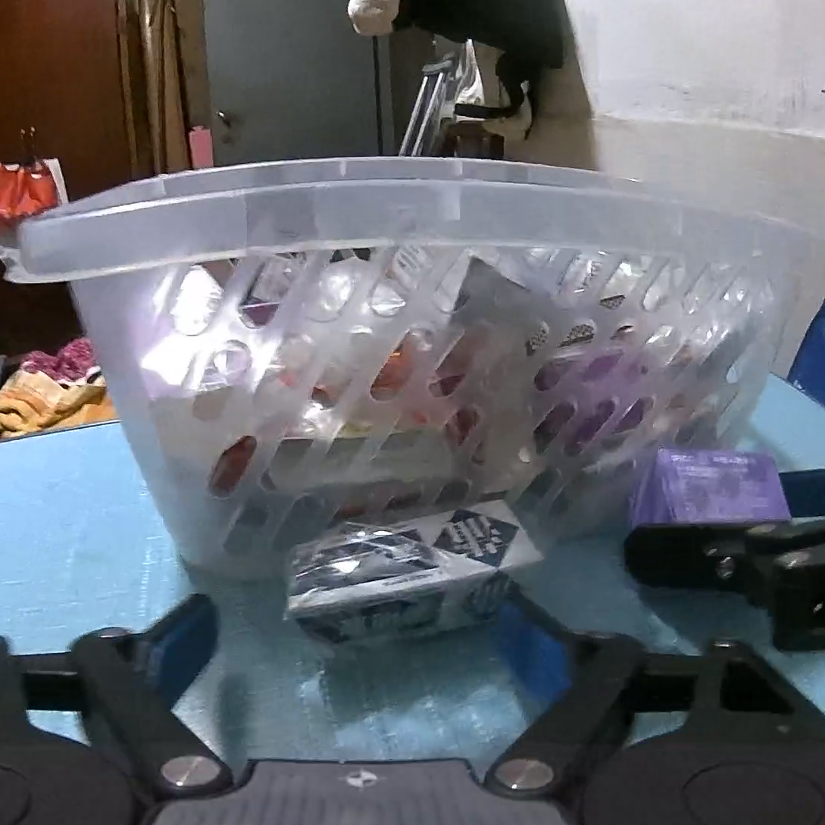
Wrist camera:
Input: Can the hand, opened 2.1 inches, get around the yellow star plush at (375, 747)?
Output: I don't see the yellow star plush anywhere in the frame.
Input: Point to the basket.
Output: (432, 363)
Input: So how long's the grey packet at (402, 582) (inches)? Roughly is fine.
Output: 3 inches.
